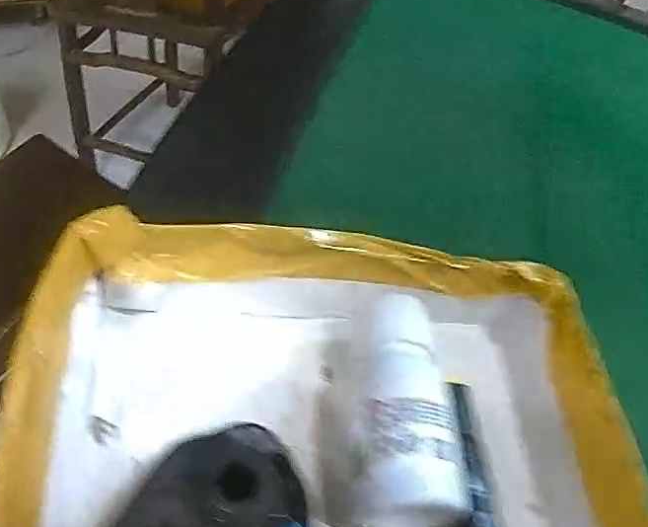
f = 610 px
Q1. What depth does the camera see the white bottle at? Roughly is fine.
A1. Its depth is about 181 millimetres.

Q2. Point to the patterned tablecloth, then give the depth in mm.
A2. I don't see a patterned tablecloth.

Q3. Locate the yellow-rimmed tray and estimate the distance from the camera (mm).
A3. x=36, y=409, 156 millimetres

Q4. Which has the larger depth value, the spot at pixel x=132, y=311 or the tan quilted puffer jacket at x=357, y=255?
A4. I can't find the tan quilted puffer jacket in this picture.

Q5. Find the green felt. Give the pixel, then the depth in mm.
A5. x=609, y=162, 347 millimetres

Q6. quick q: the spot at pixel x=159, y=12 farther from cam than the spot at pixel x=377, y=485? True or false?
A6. True

